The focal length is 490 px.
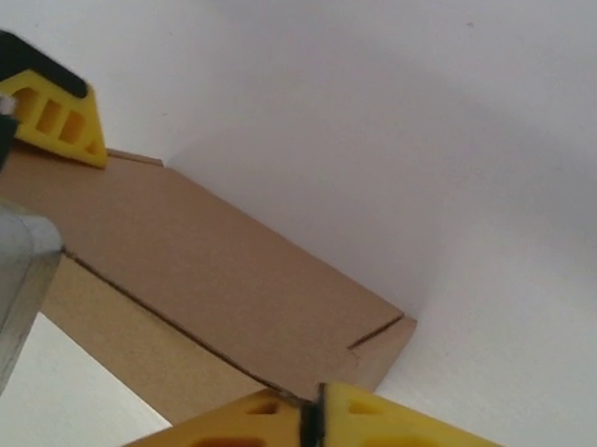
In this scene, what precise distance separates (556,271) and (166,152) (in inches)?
7.82

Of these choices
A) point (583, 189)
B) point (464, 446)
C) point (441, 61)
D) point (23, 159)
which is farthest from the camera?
point (441, 61)

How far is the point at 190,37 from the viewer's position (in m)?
0.27

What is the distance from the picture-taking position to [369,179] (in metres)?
0.23

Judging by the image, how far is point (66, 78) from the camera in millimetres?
178

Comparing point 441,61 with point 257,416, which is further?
point 441,61

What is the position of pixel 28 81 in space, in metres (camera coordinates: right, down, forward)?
(-0.090, -0.047, 0.164)

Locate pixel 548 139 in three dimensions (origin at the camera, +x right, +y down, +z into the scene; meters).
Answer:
(0.105, -0.035, 0.203)

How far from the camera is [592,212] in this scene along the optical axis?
193mm

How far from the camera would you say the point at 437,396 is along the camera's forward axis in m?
0.20

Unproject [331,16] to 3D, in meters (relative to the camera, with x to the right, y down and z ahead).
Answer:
(0.017, -0.104, 0.246)

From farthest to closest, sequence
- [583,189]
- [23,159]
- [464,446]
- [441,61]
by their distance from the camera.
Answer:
[441,61] → [583,189] → [23,159] → [464,446]

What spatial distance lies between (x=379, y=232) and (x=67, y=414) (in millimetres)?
194

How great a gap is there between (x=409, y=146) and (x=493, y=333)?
0.09m

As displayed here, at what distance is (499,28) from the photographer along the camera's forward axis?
8.53 inches

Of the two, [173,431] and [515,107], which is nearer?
[173,431]

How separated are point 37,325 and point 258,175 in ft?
0.52

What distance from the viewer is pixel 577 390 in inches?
7.34

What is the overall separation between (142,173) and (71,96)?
0.184ft

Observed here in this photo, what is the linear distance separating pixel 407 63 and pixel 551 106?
66 millimetres

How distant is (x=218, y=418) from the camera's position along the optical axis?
0.08 m

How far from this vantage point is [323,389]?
86 mm

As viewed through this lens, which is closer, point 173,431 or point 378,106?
point 173,431
